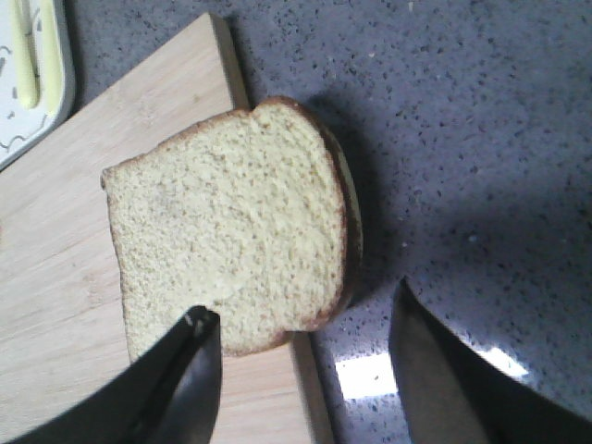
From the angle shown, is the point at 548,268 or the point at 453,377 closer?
the point at 453,377

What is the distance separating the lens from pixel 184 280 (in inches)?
8.82

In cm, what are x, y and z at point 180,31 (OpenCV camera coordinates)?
(-6.4, -10.2, 26.0)

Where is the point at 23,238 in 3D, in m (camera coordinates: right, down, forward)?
(-0.200, 0.020, 0.341)

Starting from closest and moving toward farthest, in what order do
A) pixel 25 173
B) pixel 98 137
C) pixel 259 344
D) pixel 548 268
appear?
pixel 548 268 → pixel 259 344 → pixel 98 137 → pixel 25 173

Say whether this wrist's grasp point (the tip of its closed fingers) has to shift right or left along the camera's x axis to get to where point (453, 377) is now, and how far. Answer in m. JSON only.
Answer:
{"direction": "right", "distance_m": 0.024}

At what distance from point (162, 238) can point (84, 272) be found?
0.320ft

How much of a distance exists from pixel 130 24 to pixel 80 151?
9.3 centimetres

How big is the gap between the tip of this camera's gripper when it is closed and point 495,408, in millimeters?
56

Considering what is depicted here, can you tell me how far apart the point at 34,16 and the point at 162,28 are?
15.6 cm

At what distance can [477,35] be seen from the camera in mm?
188

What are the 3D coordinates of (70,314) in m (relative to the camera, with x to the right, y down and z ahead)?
(-0.147, 0.068, 0.304)

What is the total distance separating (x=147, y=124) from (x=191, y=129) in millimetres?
61

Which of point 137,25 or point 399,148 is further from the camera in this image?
point 137,25

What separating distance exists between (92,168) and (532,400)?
29.1 cm

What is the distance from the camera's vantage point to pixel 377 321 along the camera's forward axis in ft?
0.662

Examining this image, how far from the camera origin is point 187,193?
0.740ft

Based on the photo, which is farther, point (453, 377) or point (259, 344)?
point (259, 344)

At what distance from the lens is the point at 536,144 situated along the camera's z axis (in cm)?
17.3

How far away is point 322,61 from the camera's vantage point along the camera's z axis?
22.7cm

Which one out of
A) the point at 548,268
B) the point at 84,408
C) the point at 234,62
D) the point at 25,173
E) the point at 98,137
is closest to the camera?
the point at 84,408

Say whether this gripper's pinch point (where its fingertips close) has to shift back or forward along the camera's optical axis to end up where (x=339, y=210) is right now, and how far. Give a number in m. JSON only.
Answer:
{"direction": "forward", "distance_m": 0.064}

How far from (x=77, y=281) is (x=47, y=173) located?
3.33 inches

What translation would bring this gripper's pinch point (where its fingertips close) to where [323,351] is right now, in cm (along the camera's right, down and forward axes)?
(1.1, 3.4, 9.9)

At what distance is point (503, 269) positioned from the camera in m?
0.176

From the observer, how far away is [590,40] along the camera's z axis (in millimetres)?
167

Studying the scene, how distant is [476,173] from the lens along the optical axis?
184mm
